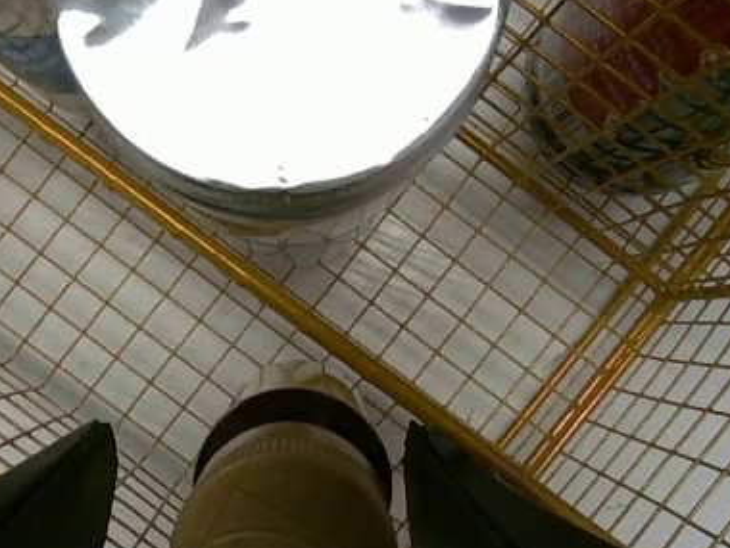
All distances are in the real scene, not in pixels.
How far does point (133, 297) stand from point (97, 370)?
0.031 m

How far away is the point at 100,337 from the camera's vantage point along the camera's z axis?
26.9cm

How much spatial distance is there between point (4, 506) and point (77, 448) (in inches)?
1.21

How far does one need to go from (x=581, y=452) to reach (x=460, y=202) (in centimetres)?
10.1

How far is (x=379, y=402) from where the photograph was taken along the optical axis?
0.273 m

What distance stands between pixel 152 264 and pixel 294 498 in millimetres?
192

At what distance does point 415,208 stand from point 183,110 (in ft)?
0.613

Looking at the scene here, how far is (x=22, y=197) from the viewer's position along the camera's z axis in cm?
26.7

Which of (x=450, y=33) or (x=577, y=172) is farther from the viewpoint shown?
(x=577, y=172)

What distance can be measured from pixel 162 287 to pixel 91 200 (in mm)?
40

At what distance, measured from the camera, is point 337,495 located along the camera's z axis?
0.302 ft

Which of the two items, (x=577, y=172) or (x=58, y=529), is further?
(x=577, y=172)

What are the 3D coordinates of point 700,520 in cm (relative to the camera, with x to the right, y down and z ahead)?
(12.6, 9.3, 28.6)

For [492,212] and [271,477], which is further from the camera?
[492,212]

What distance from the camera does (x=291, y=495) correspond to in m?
0.092

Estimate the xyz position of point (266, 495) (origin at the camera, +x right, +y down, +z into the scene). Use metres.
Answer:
(-0.012, 0.028, 0.092)

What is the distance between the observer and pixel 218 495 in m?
0.093

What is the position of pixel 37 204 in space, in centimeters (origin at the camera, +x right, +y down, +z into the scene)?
(-11.9, -2.5, 26.8)

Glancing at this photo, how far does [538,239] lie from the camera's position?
28.0cm

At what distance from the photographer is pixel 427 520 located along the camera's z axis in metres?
0.130

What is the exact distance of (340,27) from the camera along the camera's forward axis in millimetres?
94
